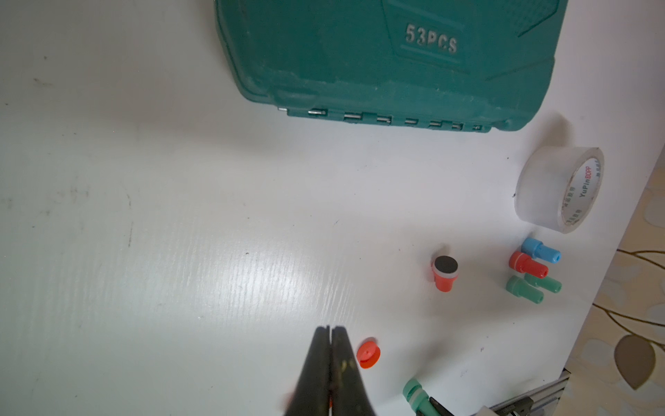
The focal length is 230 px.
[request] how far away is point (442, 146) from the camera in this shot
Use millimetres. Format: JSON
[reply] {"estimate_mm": 228}
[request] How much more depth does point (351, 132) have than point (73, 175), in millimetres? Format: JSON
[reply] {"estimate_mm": 61}
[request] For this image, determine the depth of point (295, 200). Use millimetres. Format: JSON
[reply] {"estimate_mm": 179}
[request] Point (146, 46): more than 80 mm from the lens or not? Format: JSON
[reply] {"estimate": true}
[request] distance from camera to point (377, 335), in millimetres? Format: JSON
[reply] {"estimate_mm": 256}
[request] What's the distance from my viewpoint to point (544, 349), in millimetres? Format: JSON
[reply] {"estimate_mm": 486}
